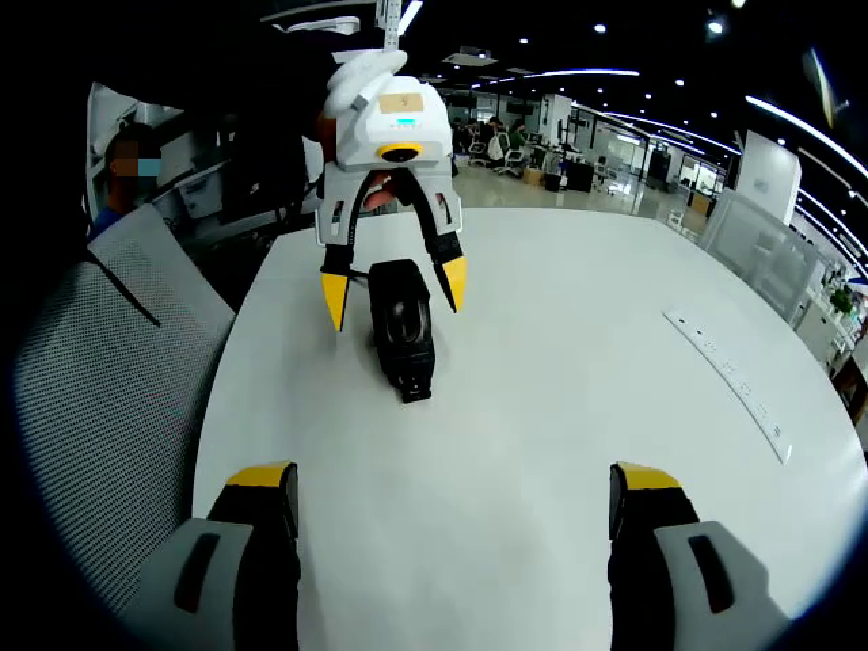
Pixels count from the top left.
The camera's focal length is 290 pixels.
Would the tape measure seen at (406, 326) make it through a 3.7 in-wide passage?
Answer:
yep
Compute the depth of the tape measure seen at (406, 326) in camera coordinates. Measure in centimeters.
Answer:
21.2
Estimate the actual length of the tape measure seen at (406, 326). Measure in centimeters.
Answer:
11.3
